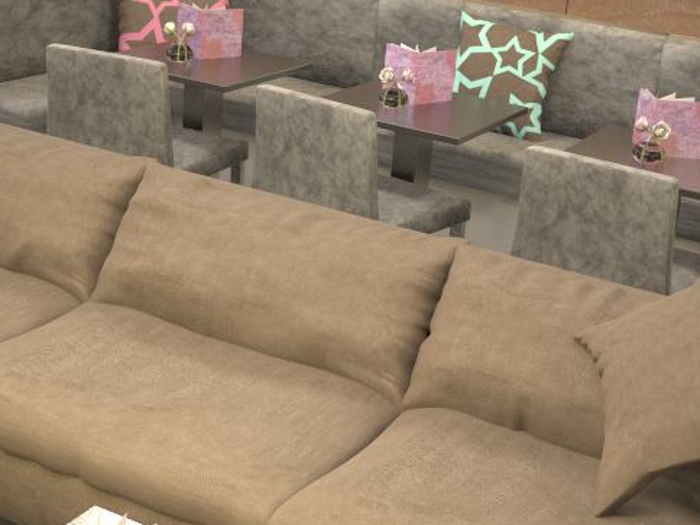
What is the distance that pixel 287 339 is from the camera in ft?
8.63

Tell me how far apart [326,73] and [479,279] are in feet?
7.90

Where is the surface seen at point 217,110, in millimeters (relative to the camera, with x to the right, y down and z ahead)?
(-430, -496, 4164)

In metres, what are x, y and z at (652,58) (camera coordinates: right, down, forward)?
(0.99, -0.67, 4.13)

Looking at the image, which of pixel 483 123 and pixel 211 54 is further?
pixel 211 54

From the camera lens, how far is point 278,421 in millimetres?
2402

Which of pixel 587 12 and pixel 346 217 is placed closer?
pixel 346 217

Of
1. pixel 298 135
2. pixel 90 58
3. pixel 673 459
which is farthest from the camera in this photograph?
pixel 90 58

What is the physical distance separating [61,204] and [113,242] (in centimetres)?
14

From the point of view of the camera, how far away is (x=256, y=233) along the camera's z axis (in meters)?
2.68

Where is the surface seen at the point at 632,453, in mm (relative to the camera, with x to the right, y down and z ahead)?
(472, 318, 2132)

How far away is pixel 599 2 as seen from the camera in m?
4.35

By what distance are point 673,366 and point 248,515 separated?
753 millimetres

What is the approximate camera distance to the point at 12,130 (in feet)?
10.7

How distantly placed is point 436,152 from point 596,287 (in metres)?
1.68

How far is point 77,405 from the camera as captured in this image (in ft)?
7.91

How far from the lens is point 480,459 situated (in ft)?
7.61

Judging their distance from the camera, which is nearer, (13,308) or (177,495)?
(177,495)

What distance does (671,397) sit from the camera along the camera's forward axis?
2.10 metres

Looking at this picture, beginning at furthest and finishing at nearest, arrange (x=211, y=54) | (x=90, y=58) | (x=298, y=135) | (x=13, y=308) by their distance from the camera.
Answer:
(x=211, y=54)
(x=90, y=58)
(x=298, y=135)
(x=13, y=308)

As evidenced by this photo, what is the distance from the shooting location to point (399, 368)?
100 inches

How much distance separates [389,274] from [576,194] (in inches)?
25.4

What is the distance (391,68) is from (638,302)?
1.44 m
